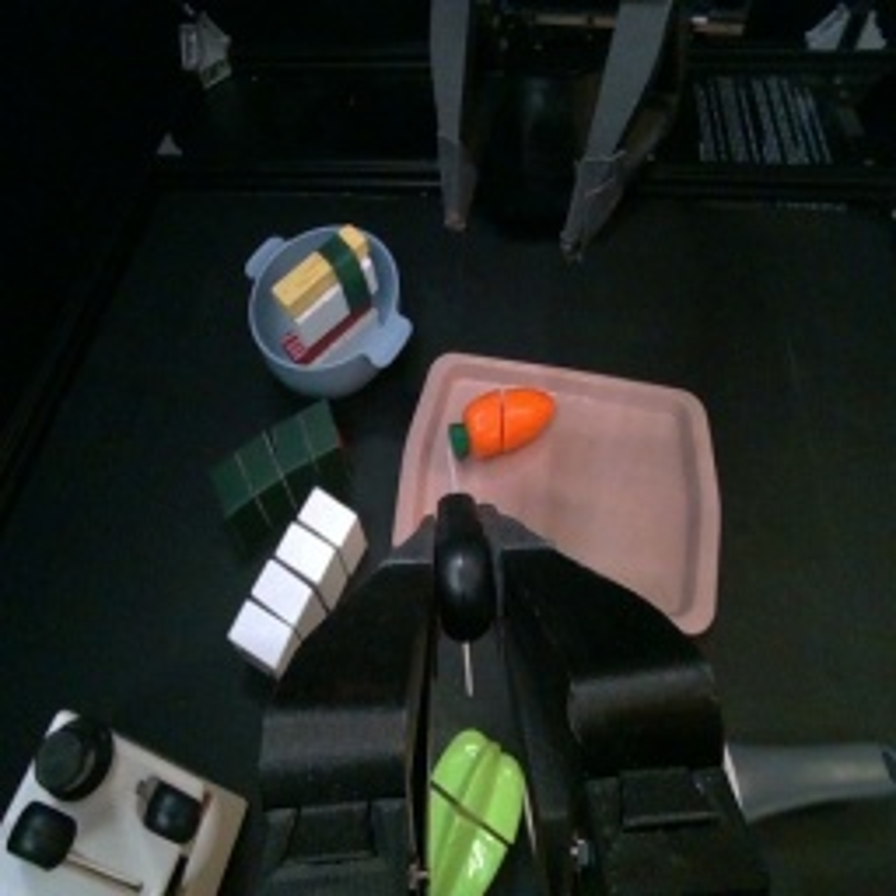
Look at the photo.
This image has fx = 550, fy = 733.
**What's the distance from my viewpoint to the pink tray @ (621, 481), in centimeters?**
Maybe 39.3 cm.

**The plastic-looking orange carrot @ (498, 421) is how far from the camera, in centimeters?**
It's about 38.6 cm away.

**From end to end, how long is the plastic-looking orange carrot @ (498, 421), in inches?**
2.4 in, roughly.

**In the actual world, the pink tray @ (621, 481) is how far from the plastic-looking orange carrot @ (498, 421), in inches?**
Somewhere around 3.7 in.

